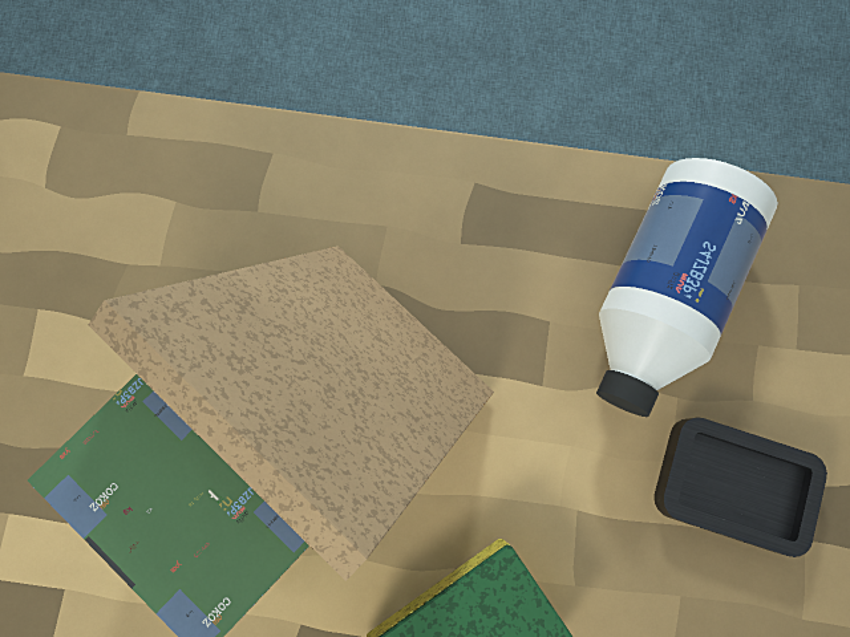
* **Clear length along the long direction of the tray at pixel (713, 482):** 6.8 centimetres
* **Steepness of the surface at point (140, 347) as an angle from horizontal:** 27 degrees
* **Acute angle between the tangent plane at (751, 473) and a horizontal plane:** 0 degrees
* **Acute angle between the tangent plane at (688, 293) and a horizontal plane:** 0 degrees
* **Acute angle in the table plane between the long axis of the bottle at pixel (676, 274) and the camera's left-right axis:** 63 degrees
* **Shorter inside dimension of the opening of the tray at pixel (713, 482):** 4.2 centimetres
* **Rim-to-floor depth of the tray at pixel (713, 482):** 0.8 centimetres
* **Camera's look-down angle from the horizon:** 80 degrees
